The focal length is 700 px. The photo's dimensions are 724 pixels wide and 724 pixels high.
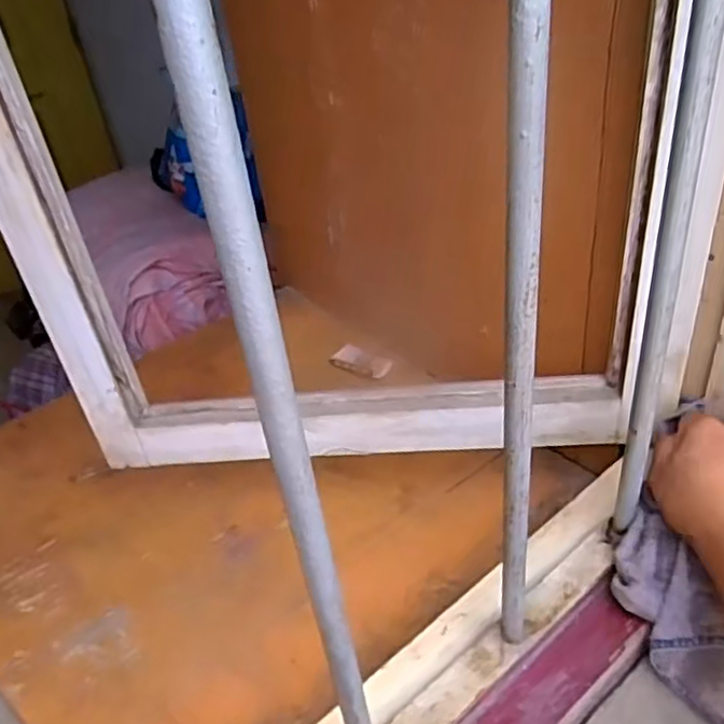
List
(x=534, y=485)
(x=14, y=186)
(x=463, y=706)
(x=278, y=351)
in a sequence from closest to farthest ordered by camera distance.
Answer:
1. (x=278, y=351)
2. (x=463, y=706)
3. (x=14, y=186)
4. (x=534, y=485)

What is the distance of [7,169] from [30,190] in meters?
0.017

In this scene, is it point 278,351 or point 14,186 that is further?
point 14,186

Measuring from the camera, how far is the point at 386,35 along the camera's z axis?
1.879 feet

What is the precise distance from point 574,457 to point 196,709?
0.374m

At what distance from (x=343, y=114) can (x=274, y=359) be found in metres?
0.522

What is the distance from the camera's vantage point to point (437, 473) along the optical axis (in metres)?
0.635

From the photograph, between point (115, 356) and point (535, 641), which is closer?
point (535, 641)

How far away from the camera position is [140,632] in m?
0.546

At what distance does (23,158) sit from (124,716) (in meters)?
0.382

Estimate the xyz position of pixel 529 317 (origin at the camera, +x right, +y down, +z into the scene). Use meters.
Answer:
(0.067, -0.018, 0.280)

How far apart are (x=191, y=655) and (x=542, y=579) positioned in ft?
0.869

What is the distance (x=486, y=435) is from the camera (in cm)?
55.5

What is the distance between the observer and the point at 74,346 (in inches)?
20.02

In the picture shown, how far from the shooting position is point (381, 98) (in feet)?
2.024

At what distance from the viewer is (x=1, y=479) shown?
2.322 ft

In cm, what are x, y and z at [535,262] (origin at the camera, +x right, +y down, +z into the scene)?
(6.6, -3.8, 26.6)

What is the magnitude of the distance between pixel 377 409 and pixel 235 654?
20.9 centimetres

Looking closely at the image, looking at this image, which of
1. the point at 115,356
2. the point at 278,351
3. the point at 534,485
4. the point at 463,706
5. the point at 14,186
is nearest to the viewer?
the point at 278,351

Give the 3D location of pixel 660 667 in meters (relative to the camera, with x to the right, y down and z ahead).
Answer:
(0.180, 0.184, 0.421)

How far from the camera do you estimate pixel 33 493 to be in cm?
68.8

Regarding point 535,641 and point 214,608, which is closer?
point 535,641

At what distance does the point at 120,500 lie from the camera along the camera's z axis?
26.38 inches
